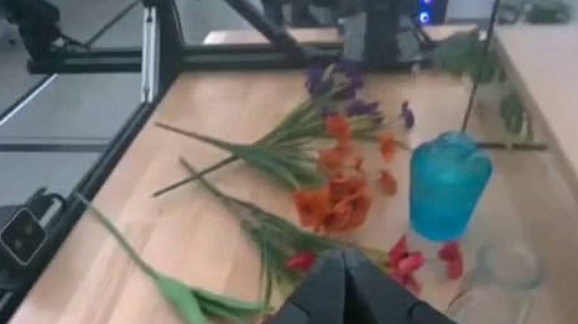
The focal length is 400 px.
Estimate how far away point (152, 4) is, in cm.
61.6
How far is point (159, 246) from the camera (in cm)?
40.1
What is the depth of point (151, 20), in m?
0.623
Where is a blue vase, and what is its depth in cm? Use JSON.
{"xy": [449, 166], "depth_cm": 34.1}
